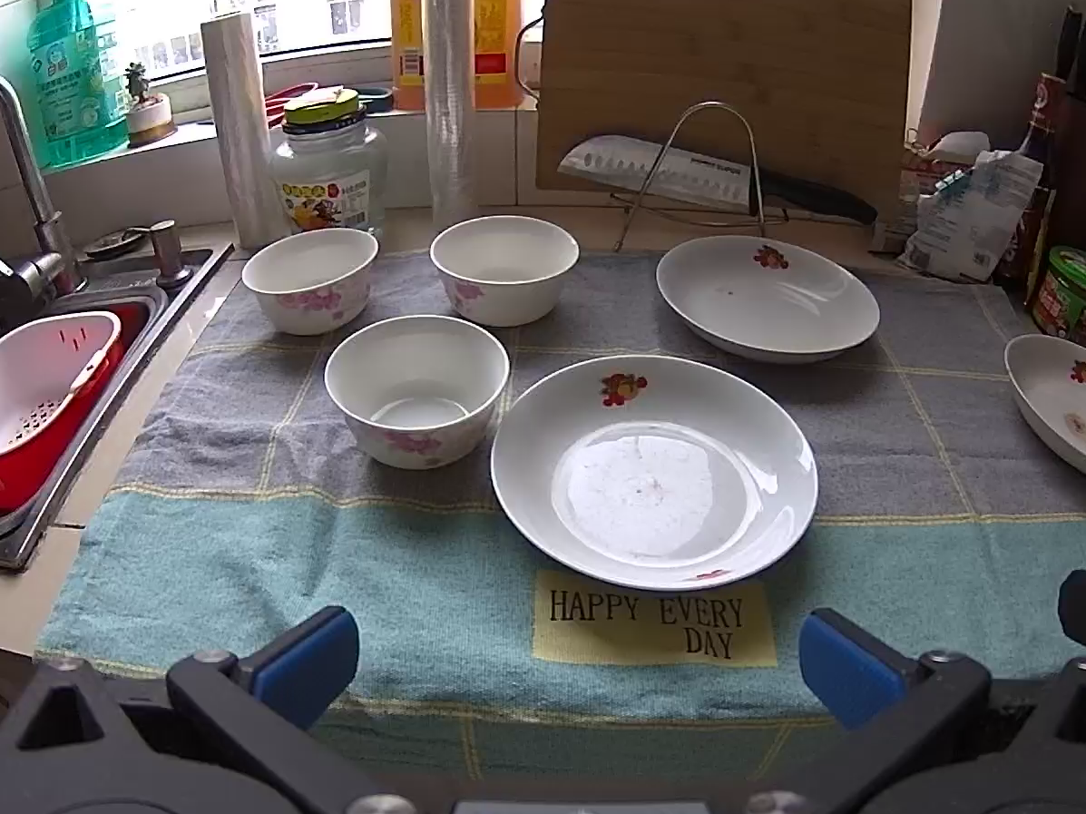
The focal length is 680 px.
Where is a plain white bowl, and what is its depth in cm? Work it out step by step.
Pixel: (418, 387)
Edges: (327, 392), (502, 392)
Size in the image = 502 - 327 = 175 px
Physical size ≈ 10.4 cm
Depth = focal length * physical size / size in the image = 680 * 10.4 / 175 = 40.4 cm
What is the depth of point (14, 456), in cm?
38.6
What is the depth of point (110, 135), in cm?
62.1
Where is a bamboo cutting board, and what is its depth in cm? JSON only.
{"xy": [650, 30], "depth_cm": 52.4}
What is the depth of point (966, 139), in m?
0.58
